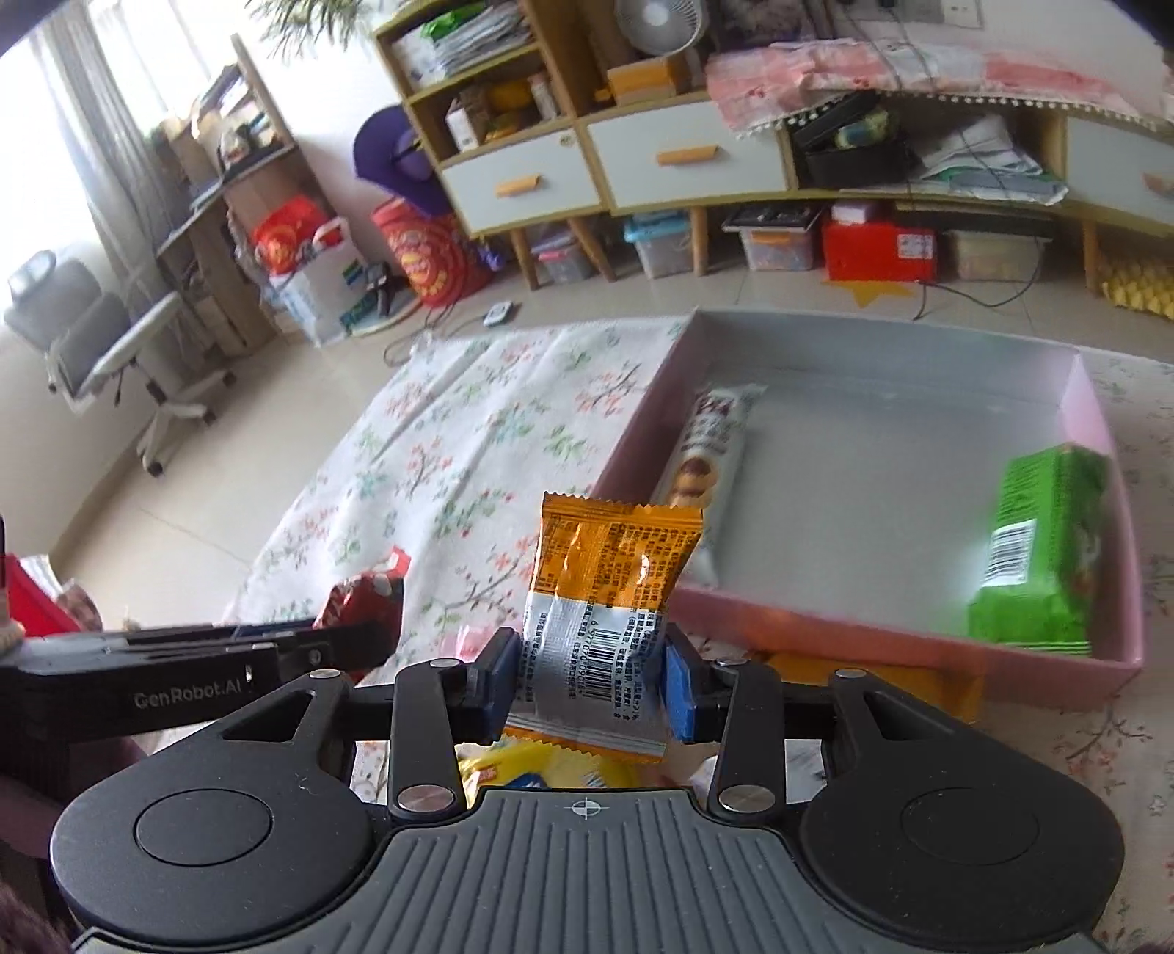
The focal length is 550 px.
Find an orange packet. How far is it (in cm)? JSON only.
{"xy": [609, 564], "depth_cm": 12.9}
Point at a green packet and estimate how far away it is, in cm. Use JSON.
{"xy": [1037, 591], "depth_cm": 15.1}
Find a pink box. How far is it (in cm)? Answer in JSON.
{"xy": [882, 439], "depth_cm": 27.7}
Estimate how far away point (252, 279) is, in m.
1.684
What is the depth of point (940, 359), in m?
0.271
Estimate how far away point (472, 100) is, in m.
0.985
